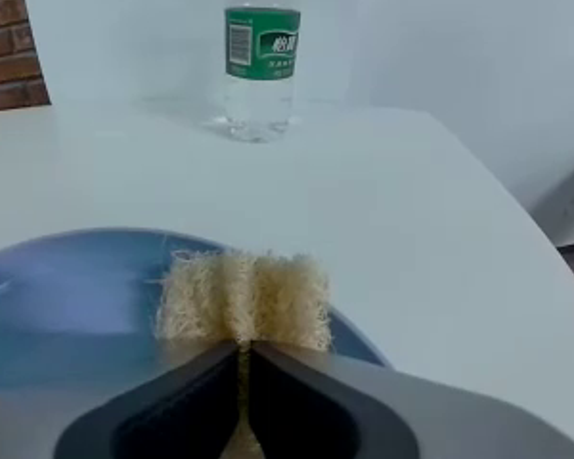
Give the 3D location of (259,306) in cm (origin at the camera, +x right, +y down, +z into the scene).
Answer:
(-1.1, 3.3, 12.0)

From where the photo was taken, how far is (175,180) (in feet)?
0.716

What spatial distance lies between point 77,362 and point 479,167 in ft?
1.263

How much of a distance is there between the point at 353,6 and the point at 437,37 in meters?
0.318

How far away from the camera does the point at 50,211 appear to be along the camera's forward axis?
0.177 m

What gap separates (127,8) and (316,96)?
0.851ft

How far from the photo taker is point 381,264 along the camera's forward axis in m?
0.184

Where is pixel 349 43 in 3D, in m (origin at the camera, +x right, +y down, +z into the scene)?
(0.082, -0.225, 0.311)

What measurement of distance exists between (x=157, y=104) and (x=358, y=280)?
12.16 inches

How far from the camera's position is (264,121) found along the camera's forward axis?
25.6 centimetres

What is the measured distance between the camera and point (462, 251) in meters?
0.200

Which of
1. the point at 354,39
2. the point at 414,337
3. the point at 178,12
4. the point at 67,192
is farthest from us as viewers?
the point at 354,39

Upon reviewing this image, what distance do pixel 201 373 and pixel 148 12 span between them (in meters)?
0.361

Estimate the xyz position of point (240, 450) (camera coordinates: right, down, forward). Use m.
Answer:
(-0.017, 0.097, 0.110)

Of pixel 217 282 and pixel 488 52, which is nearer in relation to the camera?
pixel 217 282

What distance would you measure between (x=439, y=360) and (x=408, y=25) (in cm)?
56.4

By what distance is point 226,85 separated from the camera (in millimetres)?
242

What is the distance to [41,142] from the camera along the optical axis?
0.780 feet

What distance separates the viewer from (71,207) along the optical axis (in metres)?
0.183

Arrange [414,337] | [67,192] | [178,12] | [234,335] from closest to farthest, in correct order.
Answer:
1. [234,335]
2. [414,337]
3. [67,192]
4. [178,12]

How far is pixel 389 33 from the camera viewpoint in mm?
462

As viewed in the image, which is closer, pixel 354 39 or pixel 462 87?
pixel 354 39
